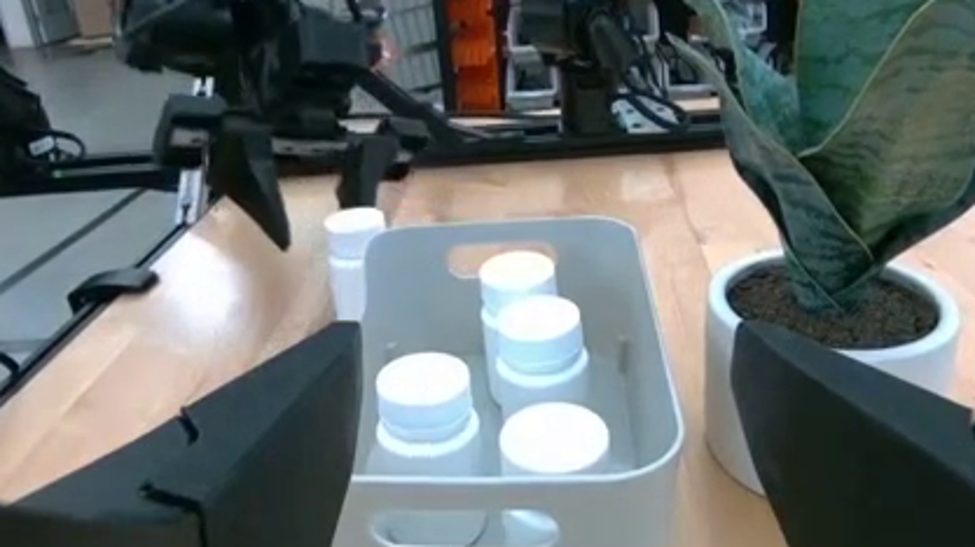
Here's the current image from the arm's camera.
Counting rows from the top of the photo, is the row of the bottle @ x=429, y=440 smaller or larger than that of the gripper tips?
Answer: larger
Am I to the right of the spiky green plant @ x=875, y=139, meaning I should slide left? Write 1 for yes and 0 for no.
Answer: 0
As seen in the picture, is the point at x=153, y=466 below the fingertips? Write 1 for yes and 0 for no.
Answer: 1
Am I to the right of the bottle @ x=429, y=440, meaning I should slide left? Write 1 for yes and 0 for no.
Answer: 1
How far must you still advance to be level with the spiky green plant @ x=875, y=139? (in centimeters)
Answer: 13 centimeters
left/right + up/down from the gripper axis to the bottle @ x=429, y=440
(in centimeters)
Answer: 3 centimeters to the left / 11 centimeters down
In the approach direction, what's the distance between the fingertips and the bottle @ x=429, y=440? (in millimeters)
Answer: 132 millimeters
